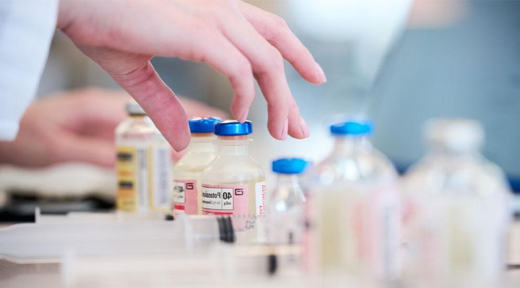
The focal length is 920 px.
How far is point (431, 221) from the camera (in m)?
0.385
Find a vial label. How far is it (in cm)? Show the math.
Position in the image: (132, 178)
Endpoints: (131, 146), (133, 211)
Apparent size = sqrt((133 - 131)^2 + (211 - 146)^2) = 65 px
Real size: about 4.3 cm
Depth = focal length * real size / apparent size = 920 * 4.3 / 65 = 60.9 cm
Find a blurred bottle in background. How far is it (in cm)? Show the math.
Position in the image: (355, 208)
Endpoints: (350, 120), (358, 276)
Apparent size = sqrt((358 - 350)^2 + (276 - 120)^2) = 156 px
Real size: about 6.7 cm
Depth = focal length * real size / apparent size = 920 * 6.7 / 156 = 39.5 cm
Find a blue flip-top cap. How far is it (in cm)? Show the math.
Position in the image: (233, 128)
Endpoints: (214, 128), (252, 128)
Apparent size = 252 - 214 = 38 px
Real size: about 2.0 cm
Depth = focal length * real size / apparent size = 920 * 2.0 / 38 = 48.4 cm
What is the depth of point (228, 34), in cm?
46.1
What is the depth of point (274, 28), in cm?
52.2
